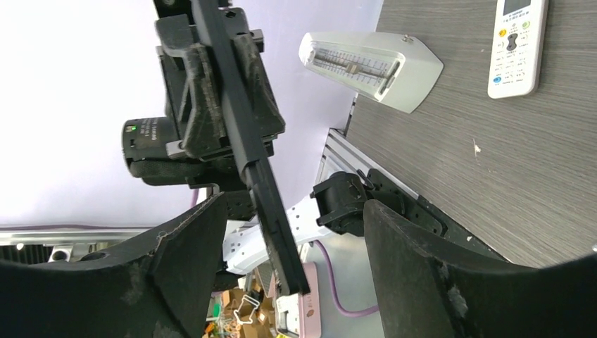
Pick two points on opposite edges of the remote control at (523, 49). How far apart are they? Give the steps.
True size ~ 5.2 cm
Edge pixels: (492, 46), (541, 51)
Size in pixels = sqrt((541 - 492)**2 + (51 - 46)**2) = 49 px
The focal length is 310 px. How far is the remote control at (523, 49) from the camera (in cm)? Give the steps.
Distance from the camera = focal length * true size / size in pixels = 310 * 5.2 / 49 = 32.9 cm
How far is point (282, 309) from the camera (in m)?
0.87
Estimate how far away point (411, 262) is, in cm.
8.5
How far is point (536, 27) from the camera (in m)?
0.31
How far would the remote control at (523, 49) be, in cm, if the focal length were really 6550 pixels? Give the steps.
Distance from the camera = focal length * true size / size in pixels = 6550 * 5.2 / 49 = 695.1 cm
